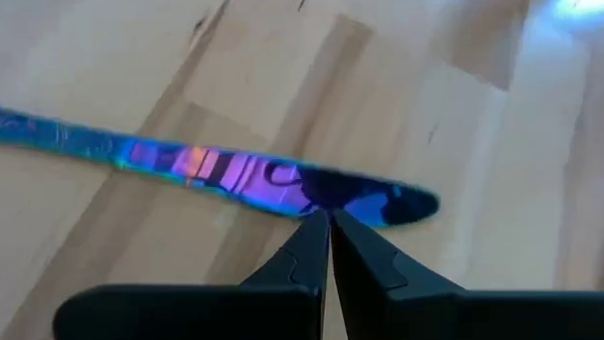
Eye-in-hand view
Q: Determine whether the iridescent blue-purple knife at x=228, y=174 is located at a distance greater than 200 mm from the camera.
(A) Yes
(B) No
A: B
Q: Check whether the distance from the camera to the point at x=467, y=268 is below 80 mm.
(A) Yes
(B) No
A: B
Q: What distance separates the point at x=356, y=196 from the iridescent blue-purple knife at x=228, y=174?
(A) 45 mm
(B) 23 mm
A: A
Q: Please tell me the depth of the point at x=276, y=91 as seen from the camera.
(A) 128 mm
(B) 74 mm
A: A
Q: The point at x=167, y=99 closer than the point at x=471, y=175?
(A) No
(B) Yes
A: B
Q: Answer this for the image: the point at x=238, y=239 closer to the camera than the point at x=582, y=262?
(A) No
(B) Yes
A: B
